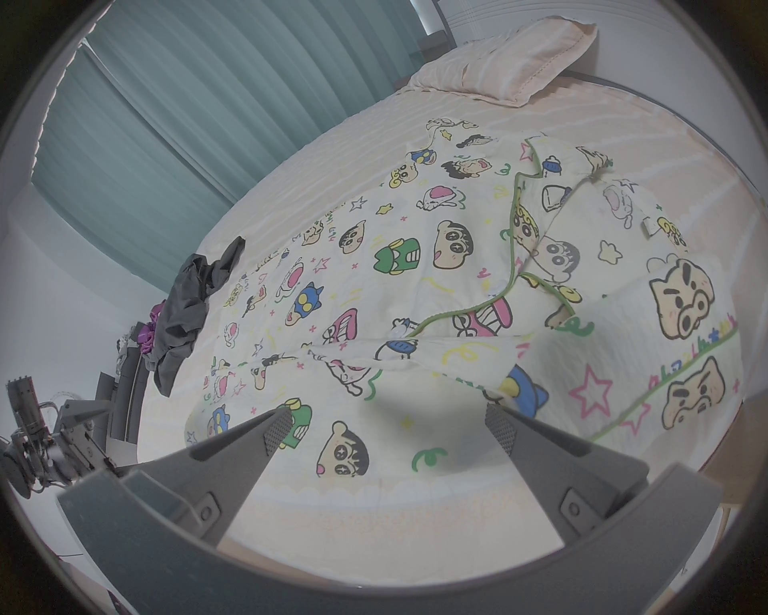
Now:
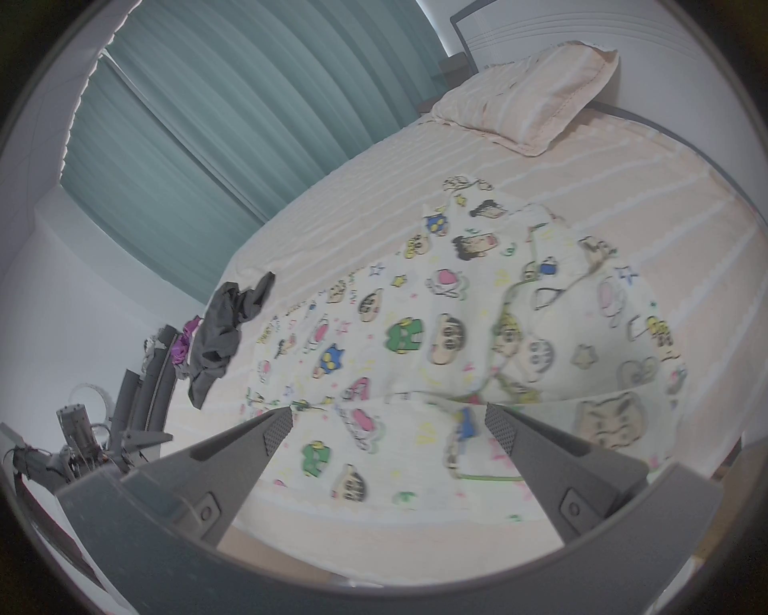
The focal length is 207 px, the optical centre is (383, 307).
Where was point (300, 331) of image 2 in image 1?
[271, 281]
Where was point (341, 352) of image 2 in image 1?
[320, 290]
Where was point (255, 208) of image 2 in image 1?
[227, 191]
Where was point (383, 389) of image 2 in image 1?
[376, 316]
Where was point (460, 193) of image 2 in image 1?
[445, 129]
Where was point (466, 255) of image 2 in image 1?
[458, 175]
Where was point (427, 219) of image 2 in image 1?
[412, 154]
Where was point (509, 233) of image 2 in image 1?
[502, 155]
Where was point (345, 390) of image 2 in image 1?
[327, 329]
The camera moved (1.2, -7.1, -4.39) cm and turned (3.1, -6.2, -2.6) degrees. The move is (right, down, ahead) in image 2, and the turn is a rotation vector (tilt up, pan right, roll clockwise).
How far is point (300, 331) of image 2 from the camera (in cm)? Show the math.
Same point in image 1: (271, 281)
Lens distortion: too large to triangulate
Depth ~ 35.0 cm
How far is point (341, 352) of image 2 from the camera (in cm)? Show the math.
Same point in image 1: (320, 290)
Lens distortion: small
Corrected for the turn = (320, 290) rotated by (-3.1, 6.2, 2.6) degrees = (344, 299)
Disparity in y = 299 - 352 = -53 px
Pixels from centre = 299 - 307 = -8 px
Depth = (focal length * move down - pixels from centre * move ahead) / disparity = (207 * (-7.1) - (-8) * (-4.39)) / (-53) = (-1469.7 - 35.12) / (-53) = -1504.82 / (-53) = 28.4 cm
